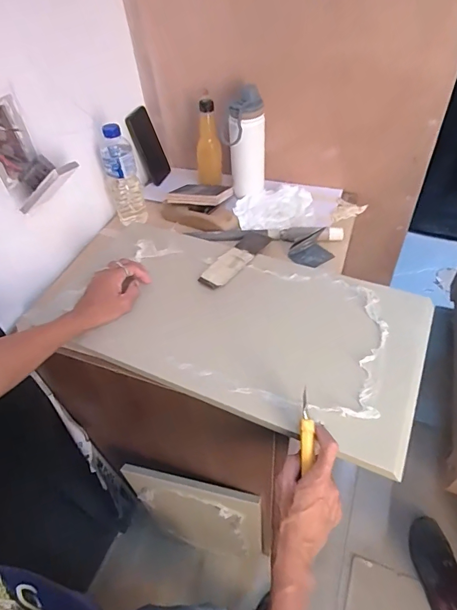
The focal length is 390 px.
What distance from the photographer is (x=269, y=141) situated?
94.1 cm

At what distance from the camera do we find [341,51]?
776 millimetres

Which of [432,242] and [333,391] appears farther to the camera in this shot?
[432,242]

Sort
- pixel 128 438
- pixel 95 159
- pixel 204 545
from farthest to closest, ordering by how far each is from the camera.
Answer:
pixel 204 545
pixel 128 438
pixel 95 159

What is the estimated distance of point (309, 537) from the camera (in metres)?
0.443

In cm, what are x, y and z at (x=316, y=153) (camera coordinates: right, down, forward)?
(20.3, -35.1, 91.4)

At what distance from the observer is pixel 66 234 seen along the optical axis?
2.618ft

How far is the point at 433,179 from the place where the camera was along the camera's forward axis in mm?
2229

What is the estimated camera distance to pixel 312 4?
750 mm

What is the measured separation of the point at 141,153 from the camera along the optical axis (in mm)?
1025

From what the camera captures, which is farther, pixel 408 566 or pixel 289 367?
pixel 408 566

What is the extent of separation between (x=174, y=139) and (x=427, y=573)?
1460mm

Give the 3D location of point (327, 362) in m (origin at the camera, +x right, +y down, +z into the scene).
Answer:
(0.142, 0.083, 0.567)

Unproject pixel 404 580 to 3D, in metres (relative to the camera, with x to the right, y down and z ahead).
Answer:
(0.522, 0.817, 1.169)

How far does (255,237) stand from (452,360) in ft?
4.476

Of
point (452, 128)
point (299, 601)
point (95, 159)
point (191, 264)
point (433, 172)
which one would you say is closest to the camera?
point (299, 601)

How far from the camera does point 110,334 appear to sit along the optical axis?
652mm

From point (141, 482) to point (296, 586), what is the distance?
22.28 inches

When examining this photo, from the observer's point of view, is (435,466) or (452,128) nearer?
(435,466)

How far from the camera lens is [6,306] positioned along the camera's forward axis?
2.502 ft

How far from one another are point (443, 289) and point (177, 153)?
163.5 cm

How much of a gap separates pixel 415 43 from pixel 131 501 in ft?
4.499

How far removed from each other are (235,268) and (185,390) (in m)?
0.261
